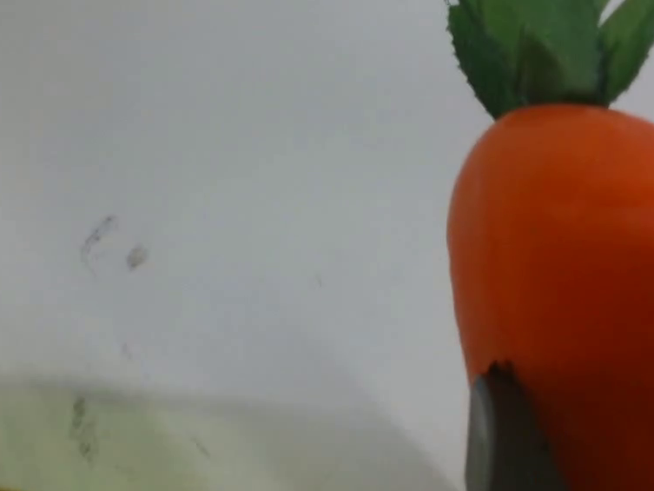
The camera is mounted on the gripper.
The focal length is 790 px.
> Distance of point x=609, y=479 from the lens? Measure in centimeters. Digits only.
10.5
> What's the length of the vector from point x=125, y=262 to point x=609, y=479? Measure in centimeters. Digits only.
20.1
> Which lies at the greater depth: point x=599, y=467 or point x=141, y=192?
point x=141, y=192
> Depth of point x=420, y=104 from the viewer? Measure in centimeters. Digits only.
29.0
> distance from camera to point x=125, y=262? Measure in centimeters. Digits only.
27.3
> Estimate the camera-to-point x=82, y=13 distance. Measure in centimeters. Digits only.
31.0
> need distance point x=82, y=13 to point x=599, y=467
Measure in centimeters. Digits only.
27.2
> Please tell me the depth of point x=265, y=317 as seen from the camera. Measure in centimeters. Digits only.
26.4
